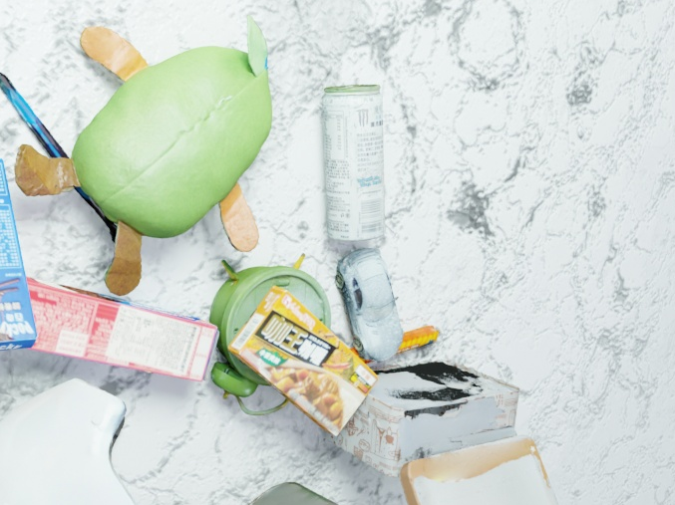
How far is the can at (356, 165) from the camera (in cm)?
89.4
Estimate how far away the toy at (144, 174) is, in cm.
77.3
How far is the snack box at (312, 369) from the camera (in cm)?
87.7
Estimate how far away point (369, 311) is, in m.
0.94
